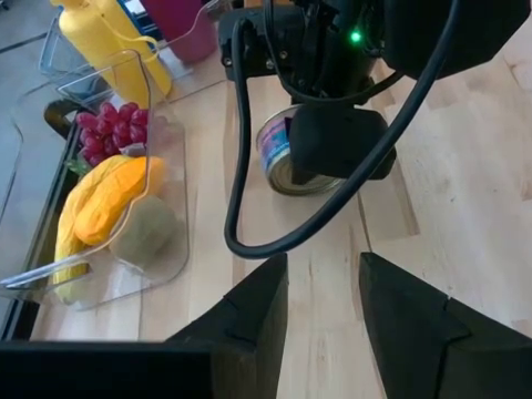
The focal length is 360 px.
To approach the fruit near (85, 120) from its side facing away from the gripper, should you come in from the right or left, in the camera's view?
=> left
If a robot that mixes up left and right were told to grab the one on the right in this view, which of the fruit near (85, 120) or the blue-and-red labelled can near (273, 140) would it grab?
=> the fruit
